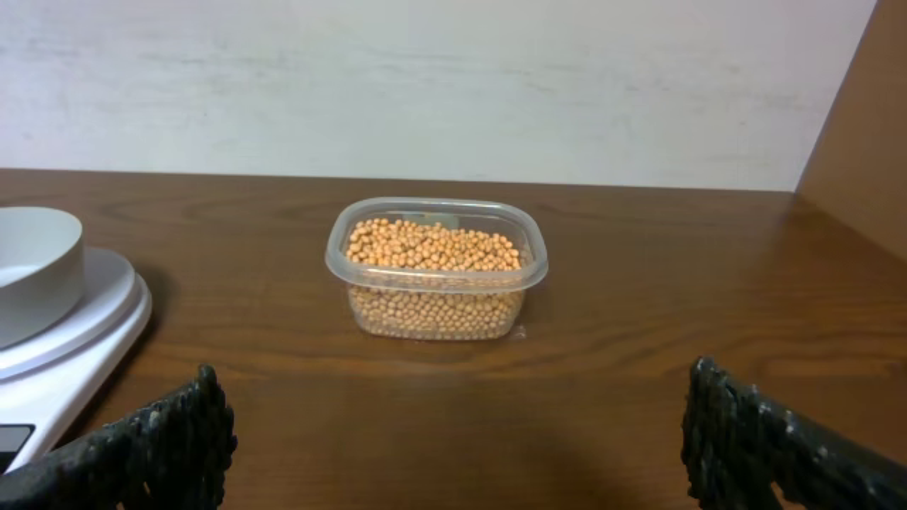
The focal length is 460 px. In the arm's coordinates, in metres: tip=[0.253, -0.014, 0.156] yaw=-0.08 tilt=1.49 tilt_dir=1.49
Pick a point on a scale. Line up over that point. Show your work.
Scale: at (58, 366)
Spot straight below the gripper: below the image
Offset right in the image ~ -0.235 m
Offset up in the image ~ 0.139 m
Image right, in the arm's axes = (cos(yaw), sin(yaw)) = (cos(-0.08), sin(-0.08)) = (0.997, -0.080)
Image up, in the arm's axes = (-sin(yaw), cos(yaw)) = (0.080, 0.997)
Move = offset right * image right + offset up * image up = -0.235 * (0.997, -0.080) + 0.139 * (0.080, 0.997) = (-0.223, 0.157) m
Target = tip + move = (0.253, -0.014) + (-0.223, 0.157) = (0.030, 0.143) m
Distance to move = sqrt((-0.223)**2 + 0.157**2) = 0.273 m
Already lined up (within 0.02 m)? 0.273 >= 0.02, so no
